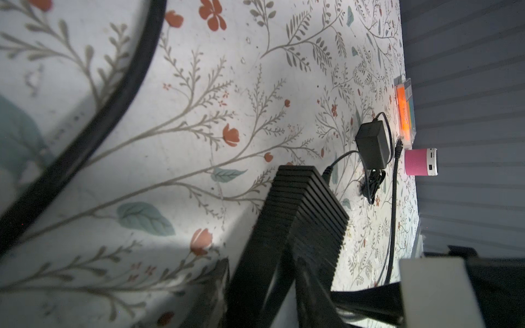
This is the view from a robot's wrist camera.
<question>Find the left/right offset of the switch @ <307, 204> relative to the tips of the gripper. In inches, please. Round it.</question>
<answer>right by 1 inch</answer>
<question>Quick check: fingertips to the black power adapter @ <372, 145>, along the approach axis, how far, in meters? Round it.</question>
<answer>~0.15 meters</answer>
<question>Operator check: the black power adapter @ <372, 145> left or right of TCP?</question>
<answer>right</answer>
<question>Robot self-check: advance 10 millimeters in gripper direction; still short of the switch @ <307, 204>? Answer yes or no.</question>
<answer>yes</answer>
